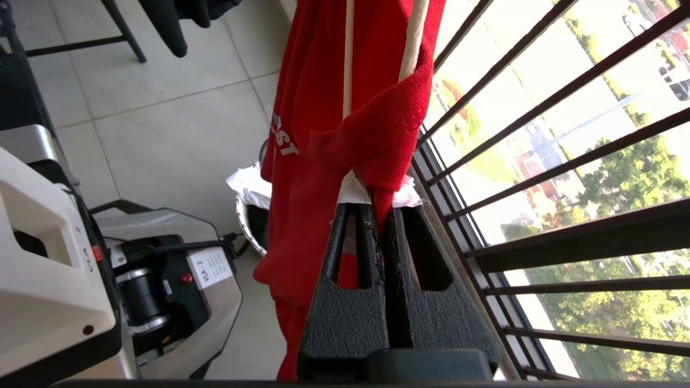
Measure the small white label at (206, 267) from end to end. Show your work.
True size ≈ 9.2 cm
Opposite edges: (193, 273), (226, 260)
Size in pixels = sqrt((226 - 193)^2 + (273 - 260)^2) = 35 px
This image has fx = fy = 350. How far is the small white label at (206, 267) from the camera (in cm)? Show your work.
Distance = focal length * true size / size in pixels = 350 * 9.2 / 35 = 92.0 cm
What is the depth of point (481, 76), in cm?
82.3
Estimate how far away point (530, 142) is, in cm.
77.5
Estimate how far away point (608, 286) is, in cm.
70.5
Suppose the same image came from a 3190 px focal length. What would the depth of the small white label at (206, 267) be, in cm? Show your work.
Distance = focal length * true size / size in pixels = 3190 * 9.2 / 35 = 838.5 cm
